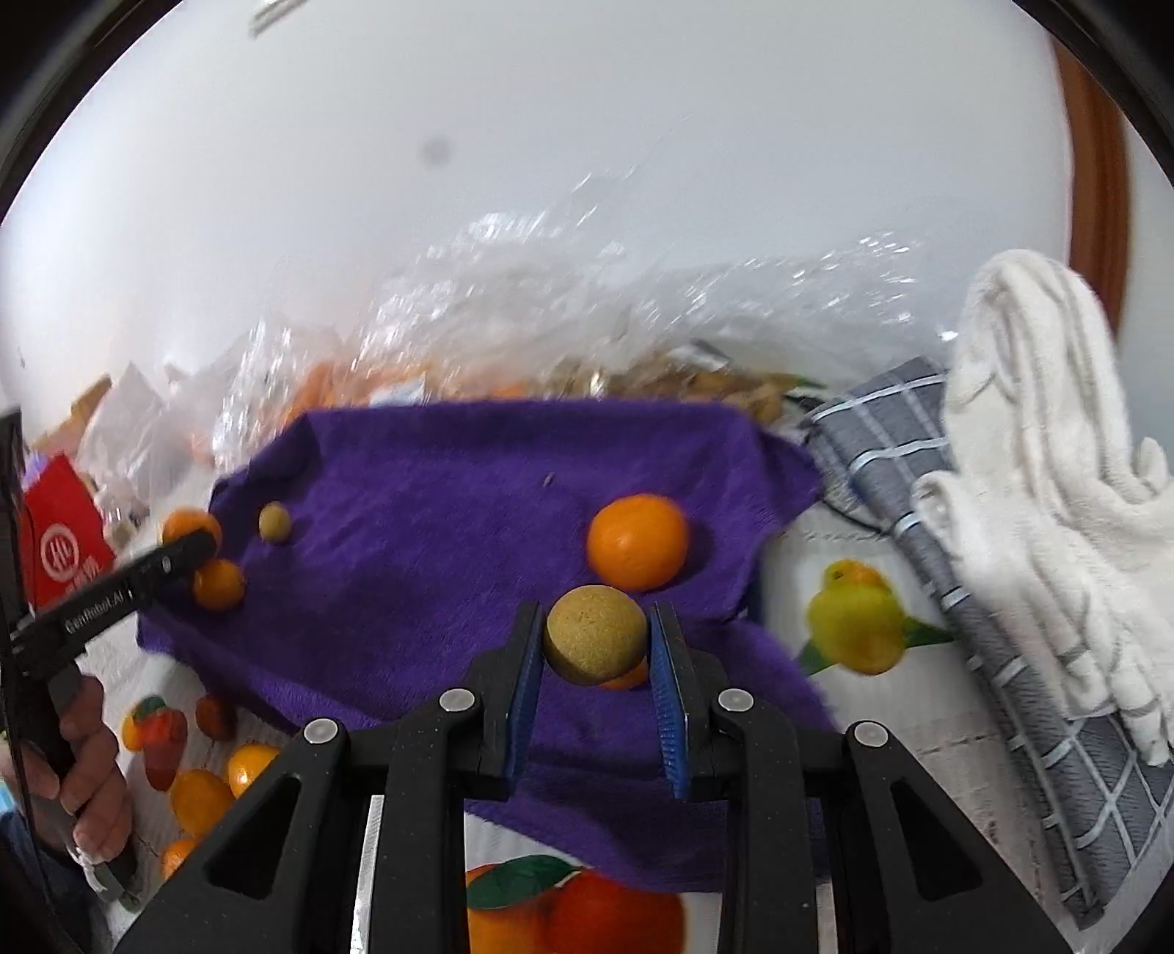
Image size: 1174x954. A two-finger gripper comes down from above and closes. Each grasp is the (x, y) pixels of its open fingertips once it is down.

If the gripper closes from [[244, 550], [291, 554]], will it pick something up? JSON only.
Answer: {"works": false, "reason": "misses"}

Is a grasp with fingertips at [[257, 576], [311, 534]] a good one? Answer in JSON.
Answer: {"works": false, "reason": "misses"}

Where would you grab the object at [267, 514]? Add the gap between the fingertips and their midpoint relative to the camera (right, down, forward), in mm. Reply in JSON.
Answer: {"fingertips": [[254, 552], [305, 511]], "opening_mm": 46, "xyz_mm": [-205, 21, 240]}

